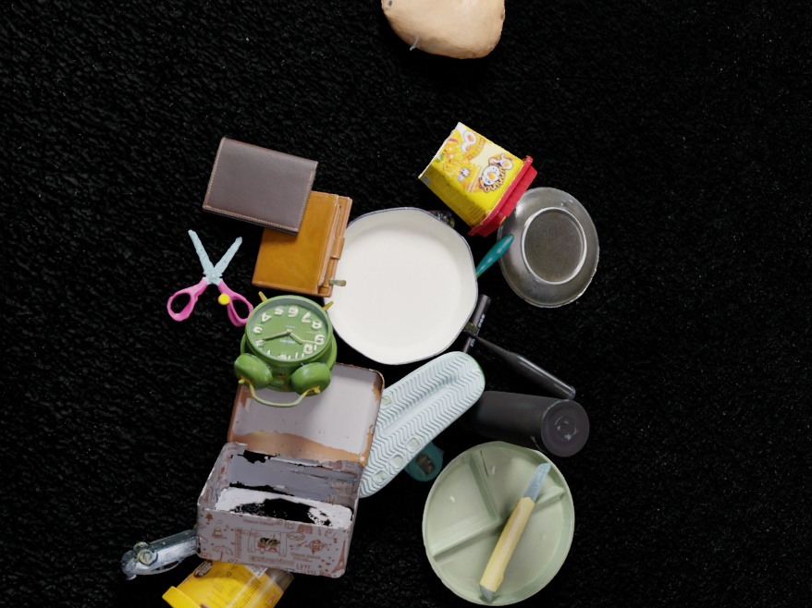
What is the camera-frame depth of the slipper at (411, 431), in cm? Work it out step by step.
Opposite edges: (358, 495), (485, 379)
Actual size parallel to the image plane: about 22.8 cm
Size in the image = sqrt((485 - 358)^2 + (495 - 379)^2) = 172 px
Focal length: about 850 px
Depth = focal length * actual size / size in the image = 850 * 22.8 / 172 = 112.7 cm
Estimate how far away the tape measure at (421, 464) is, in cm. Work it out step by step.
Opposite edges: (440, 449), (414, 479)
Actual size parallel to the image plane: about 5.6 cm
Size in the image = sqrt((440 - 414)^2 + (479 - 449)^2) = 40 px
Depth = focal length * actual size / size in the image = 850 * 5.6 / 40 = 119.0 cm
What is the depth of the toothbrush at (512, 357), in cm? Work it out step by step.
Opposite edges: (463, 331), (571, 400)
Actual size parallel to the image plane: about 18.4 cm
Size in the image = sqrt((571 - 463)^2 + (400 - 331)^2) = 128 px
Depth = focal length * actual size / size in the image = 850 * 18.4 / 128 = 122.2 cm
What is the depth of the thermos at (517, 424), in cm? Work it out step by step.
Opposite edges: (474, 404), (588, 437)
Actual size parallel to the image plane: about 15.6 cm
Size in the image = sqrt((588 - 474)^2 + (437 - 404)^2) = 119 px
Depth = focal length * actual size / size in the image = 850 * 15.6 / 119 = 111.4 cm
